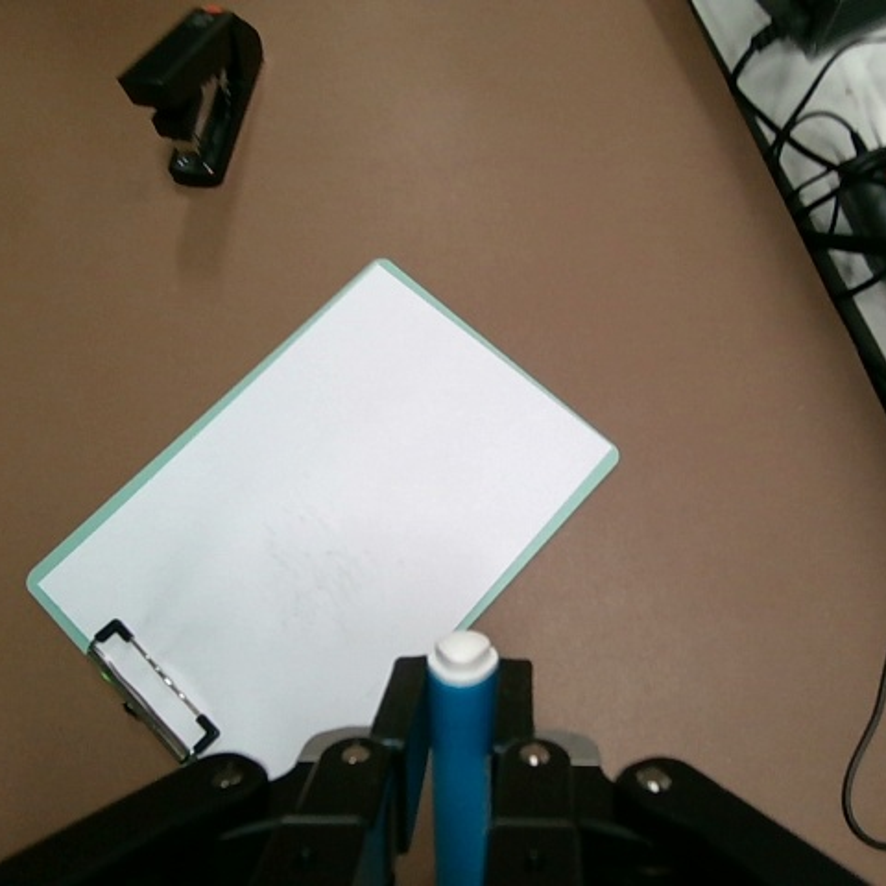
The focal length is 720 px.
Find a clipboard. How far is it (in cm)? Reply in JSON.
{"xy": [335, 521], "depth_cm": 44.2}
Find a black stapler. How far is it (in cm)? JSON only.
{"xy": [200, 74], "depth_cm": 48.9}
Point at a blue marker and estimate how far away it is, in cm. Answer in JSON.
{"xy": [462, 663], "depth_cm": 14.5}
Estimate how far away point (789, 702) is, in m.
0.408
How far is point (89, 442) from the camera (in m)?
0.463
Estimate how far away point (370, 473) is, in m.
0.453
